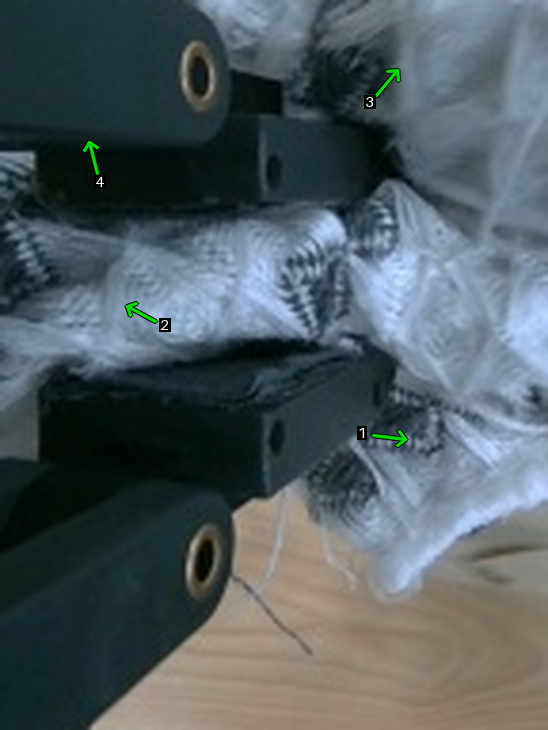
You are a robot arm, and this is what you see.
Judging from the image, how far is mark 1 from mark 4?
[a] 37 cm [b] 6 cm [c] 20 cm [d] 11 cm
[b]
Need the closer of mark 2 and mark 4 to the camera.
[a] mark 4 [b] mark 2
[a]
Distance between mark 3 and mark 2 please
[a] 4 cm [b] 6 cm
[a]
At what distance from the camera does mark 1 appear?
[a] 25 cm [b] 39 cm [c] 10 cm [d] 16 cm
[c]
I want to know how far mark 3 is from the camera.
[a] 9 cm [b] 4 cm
[a]
